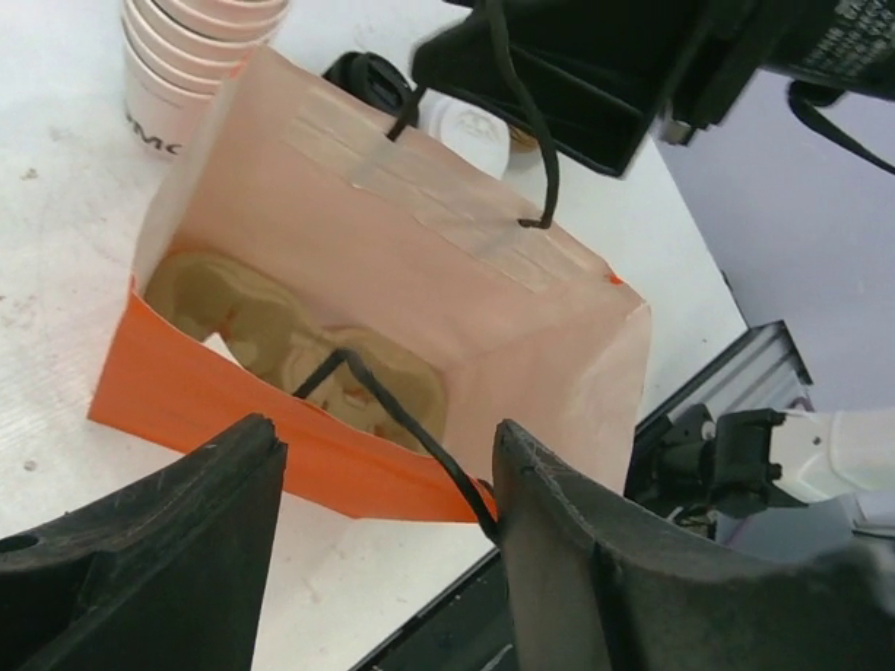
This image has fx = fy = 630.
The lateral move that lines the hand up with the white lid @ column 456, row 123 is 4 centimeters to the right.
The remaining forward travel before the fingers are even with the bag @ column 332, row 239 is 19 centimeters.
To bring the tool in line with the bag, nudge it left.
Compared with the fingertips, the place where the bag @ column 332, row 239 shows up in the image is higher.
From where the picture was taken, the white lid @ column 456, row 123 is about 54 centimeters away.
